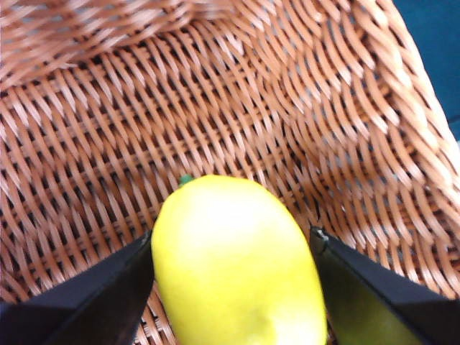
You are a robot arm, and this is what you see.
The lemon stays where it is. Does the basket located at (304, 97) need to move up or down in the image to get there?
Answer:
down
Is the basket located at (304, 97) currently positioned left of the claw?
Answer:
No
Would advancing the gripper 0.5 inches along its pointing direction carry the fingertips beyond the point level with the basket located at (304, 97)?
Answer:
No
